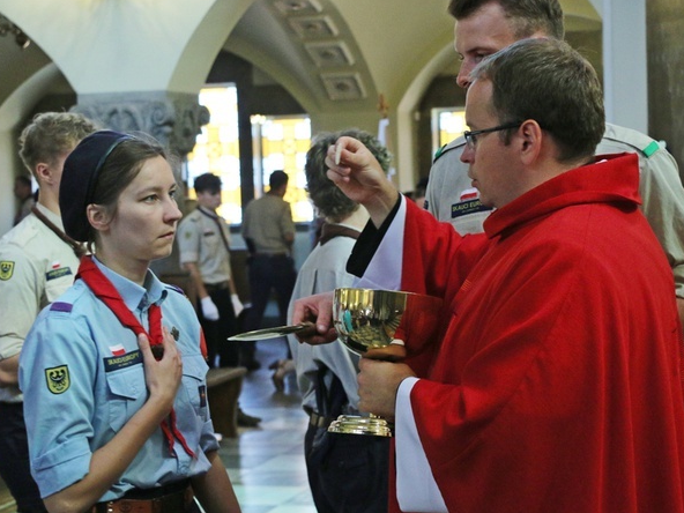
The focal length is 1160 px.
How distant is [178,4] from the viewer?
915 centimetres

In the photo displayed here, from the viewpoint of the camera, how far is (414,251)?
2.20 metres

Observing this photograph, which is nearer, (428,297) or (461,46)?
(428,297)

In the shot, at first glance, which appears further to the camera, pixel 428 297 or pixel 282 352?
pixel 282 352

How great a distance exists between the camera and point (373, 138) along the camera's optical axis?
346 centimetres

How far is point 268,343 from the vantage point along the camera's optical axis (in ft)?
45.1

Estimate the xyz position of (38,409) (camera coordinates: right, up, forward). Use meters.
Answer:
(-0.55, -0.28, 2.09)

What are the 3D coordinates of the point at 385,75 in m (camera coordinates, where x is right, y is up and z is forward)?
(0.53, 2.22, 14.22)

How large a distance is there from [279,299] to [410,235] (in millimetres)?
9481

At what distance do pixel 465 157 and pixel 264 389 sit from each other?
8.20m

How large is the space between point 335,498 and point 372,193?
1218mm

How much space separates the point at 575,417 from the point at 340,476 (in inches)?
62.3

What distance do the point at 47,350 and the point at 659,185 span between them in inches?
48.3

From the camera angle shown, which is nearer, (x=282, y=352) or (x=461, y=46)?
(x=461, y=46)

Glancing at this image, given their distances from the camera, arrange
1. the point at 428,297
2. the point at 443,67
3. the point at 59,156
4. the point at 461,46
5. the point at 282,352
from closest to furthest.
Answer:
the point at 428,297
the point at 461,46
the point at 59,156
the point at 282,352
the point at 443,67

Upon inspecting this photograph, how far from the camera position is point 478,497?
1.69m

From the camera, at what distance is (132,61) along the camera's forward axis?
928 centimetres

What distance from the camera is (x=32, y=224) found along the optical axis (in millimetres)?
3295

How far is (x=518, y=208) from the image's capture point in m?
1.83

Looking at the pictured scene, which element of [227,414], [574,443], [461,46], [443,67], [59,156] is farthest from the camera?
[443,67]

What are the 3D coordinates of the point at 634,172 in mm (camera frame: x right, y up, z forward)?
(477, 136, 1886)

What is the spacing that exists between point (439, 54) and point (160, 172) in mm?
12933

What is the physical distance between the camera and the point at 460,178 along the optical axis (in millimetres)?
2667
